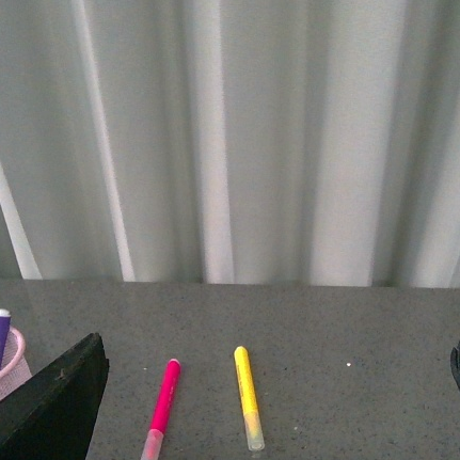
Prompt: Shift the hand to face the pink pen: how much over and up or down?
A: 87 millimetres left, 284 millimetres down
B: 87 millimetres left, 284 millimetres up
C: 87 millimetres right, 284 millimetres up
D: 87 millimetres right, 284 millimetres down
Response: A

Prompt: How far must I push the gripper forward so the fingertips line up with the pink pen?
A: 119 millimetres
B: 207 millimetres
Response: B

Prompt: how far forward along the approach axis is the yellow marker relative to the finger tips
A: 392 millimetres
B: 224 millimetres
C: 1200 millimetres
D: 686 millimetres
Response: B

